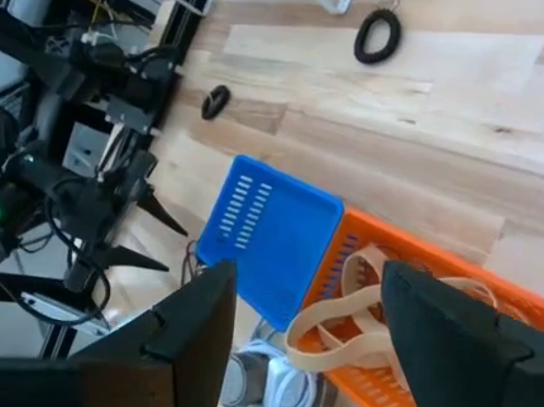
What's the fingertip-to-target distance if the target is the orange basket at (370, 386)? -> 0.211 meters
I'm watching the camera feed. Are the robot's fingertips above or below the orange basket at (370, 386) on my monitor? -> above
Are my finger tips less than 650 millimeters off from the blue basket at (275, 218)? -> yes
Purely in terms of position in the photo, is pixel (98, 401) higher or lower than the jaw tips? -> lower
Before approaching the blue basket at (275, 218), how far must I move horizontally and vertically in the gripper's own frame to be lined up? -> left by 0.008 meters, down by 0.109 meters
